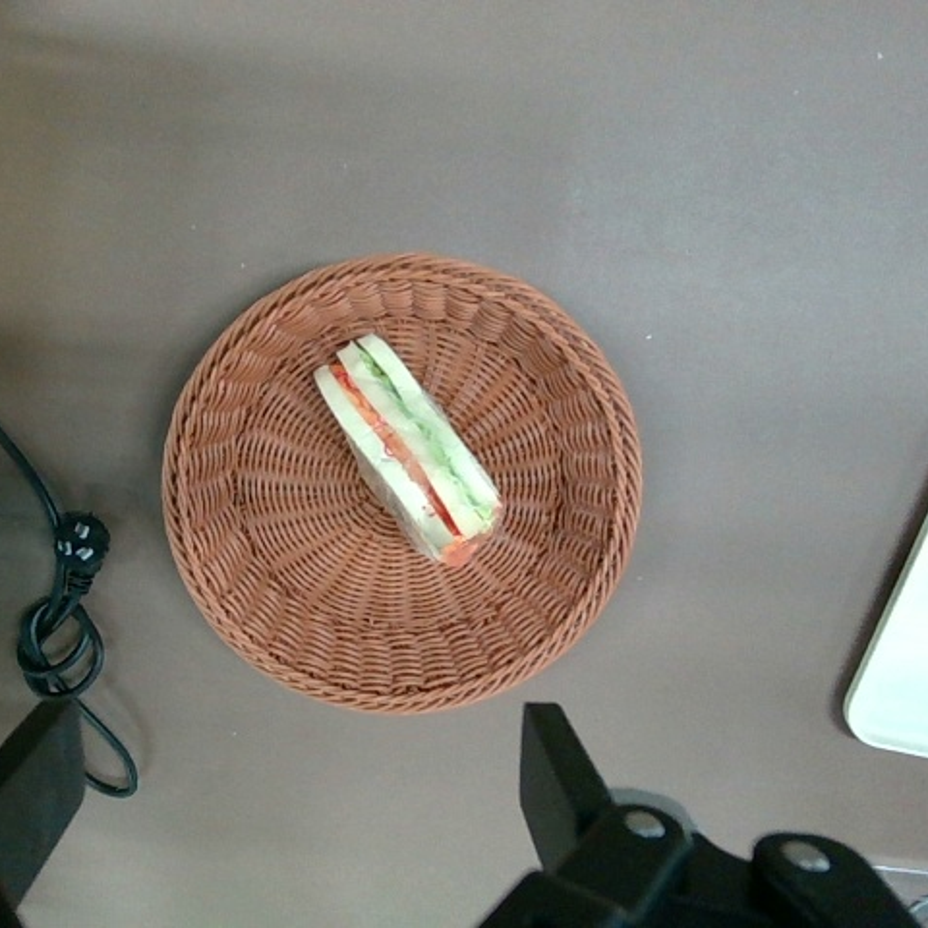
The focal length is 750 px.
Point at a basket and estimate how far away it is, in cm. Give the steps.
Position in the image: (242, 561)
Endpoints: (163, 484), (640, 484)
Size in pixels = 640 − 163 = 477 px
Real size ≈ 29.3 cm
Distance from the camera = focal length × real size / size in pixels = 750 × 29.3 / 477 = 46.1 cm
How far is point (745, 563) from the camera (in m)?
0.530
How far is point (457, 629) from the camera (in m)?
0.522
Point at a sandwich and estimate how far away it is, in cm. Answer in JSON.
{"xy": [410, 449], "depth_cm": 41.3}
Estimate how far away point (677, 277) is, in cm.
48.1
